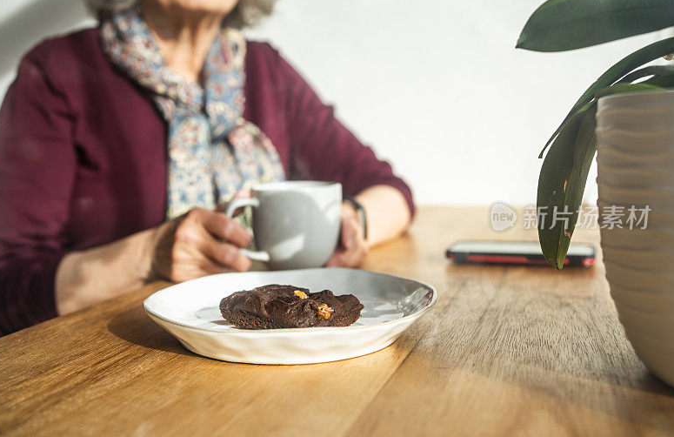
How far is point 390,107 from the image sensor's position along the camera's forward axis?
1.47m

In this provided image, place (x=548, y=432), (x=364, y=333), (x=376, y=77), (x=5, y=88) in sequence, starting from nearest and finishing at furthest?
(x=548, y=432) < (x=364, y=333) < (x=5, y=88) < (x=376, y=77)

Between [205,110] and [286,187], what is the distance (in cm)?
48

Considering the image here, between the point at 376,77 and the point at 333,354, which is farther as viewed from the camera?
the point at 376,77

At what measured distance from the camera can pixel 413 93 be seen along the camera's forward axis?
4.49ft

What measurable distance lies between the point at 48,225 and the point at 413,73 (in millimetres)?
880

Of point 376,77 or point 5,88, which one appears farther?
point 376,77

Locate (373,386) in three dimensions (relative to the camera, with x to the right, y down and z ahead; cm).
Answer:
(2, 9, 29)

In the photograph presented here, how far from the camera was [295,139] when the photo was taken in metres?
1.16

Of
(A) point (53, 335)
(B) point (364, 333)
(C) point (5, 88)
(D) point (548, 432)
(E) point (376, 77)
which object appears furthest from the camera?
(E) point (376, 77)

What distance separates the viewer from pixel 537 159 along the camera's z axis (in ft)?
1.18

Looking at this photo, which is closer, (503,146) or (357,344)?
(357,344)

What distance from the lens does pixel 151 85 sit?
0.93 metres

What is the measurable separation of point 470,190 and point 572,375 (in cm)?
96

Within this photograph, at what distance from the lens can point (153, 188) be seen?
95 cm

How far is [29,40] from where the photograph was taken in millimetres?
957

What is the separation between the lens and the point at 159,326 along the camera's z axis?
409 mm

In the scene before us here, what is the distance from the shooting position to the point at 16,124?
2.74 ft

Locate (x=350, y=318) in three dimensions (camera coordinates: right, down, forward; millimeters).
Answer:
(8, 64, 353)

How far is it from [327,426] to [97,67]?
87 centimetres

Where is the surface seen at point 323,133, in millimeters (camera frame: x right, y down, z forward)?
(-28, -172, 1118)

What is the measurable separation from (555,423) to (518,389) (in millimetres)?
36

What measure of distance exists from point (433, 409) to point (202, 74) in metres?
0.93
